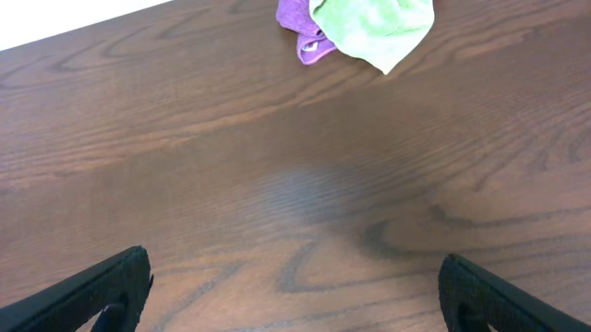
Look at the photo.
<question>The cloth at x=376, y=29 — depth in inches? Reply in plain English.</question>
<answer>It's about 16.5 inches away.</answer>
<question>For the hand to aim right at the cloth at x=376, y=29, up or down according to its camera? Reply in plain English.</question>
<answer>Up in the wrist-cam view.</answer>
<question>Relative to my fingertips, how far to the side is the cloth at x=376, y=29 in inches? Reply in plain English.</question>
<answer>I'd say 4.5 inches to the right.</answer>
